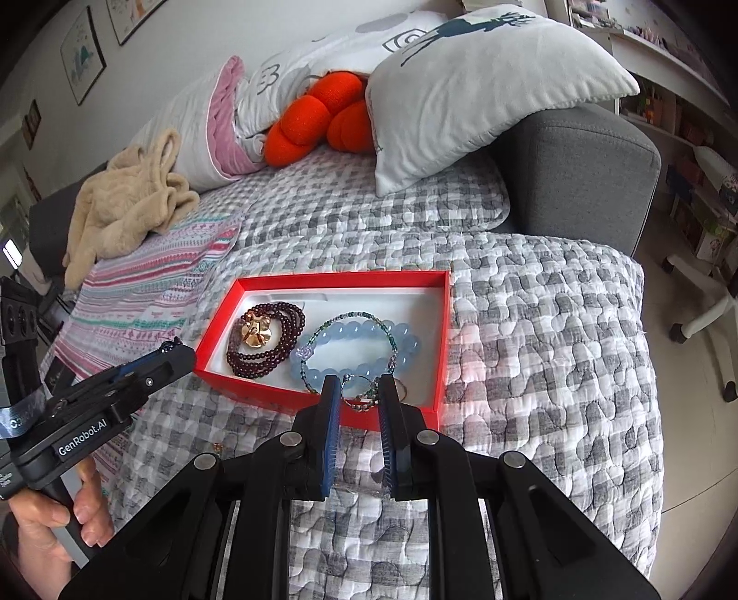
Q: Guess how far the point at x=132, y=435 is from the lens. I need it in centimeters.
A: 22.2 centimeters
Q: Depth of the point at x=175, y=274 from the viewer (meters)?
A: 0.508 meters
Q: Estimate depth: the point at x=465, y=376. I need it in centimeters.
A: 18.8 centimeters
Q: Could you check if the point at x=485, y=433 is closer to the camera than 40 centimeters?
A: yes
